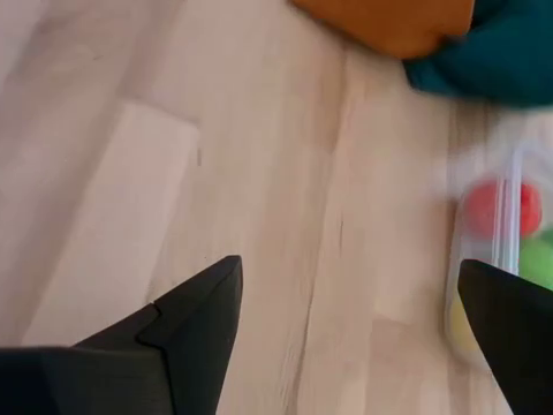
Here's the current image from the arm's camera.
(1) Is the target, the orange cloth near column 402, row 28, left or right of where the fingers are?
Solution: right
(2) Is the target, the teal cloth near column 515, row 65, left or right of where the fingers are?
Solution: right
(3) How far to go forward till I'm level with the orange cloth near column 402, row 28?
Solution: 9.1 inches
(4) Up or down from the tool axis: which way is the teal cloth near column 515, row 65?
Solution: up
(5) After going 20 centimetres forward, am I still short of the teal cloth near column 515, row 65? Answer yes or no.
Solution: yes
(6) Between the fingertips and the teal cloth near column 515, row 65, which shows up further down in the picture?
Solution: the fingertips
